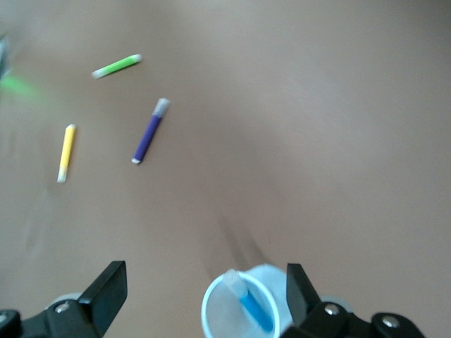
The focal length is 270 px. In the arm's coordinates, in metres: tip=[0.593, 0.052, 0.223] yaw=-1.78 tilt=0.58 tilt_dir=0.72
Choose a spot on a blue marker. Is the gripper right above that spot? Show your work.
Blue marker: pixel (162, 105)
Spot straight below the gripper: (296, 246)
Error right in the picture ≈ -0.233 m
Error up in the picture ≈ 0.251 m
Picture right, in the arm's axes = (cos(yaw), sin(yaw)) = (cos(-1.78), sin(-1.78)) = (-0.208, -0.978)
Picture up, in the arm's axes = (-sin(yaw), cos(yaw)) = (0.978, -0.208)
Move = error right × picture right + error up × picture up = -0.233 × (-0.208, -0.978) + 0.251 × (0.978, -0.208) = (0.294, 0.176) m
Target = tip + move = (0.593, 0.052) + (0.294, 0.176) = (0.887, 0.228) m
Distance to move = √(0.294² + 0.176²) = 0.343 m
Lined up (within 0.02 m)? 0.343 ≥ 0.02, so no
